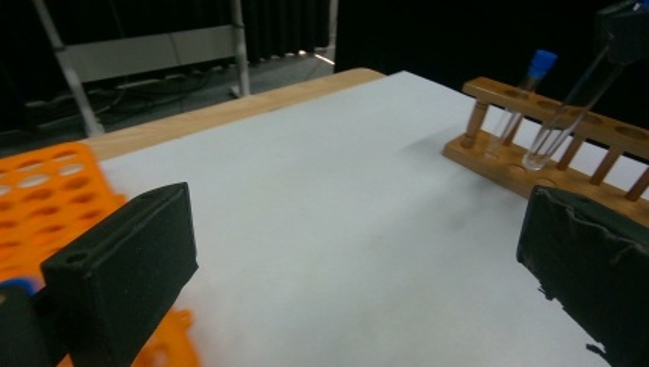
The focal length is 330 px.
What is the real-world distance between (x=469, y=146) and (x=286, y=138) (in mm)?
205

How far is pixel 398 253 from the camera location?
26.3 centimetres

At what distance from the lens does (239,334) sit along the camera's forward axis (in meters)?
0.206

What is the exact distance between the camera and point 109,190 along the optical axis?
9.23 inches

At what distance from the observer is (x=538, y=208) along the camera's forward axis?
0.079 metres

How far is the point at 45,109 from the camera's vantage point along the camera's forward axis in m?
1.681

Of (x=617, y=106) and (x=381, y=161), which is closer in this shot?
(x=381, y=161)

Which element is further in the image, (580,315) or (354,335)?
(354,335)

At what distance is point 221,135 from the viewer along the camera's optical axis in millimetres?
390

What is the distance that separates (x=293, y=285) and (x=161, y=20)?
191.3cm

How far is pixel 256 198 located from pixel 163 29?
1.826m

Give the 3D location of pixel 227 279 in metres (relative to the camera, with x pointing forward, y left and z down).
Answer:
(0.237, 0.069, 0.068)

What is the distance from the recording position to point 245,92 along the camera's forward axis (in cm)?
180.2

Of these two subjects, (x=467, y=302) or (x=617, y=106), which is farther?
(x=617, y=106)

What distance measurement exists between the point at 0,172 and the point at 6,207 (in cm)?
4.8

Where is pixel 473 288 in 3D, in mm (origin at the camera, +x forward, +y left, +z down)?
(241, -108, 76)

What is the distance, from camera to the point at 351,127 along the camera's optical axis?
41.8 centimetres
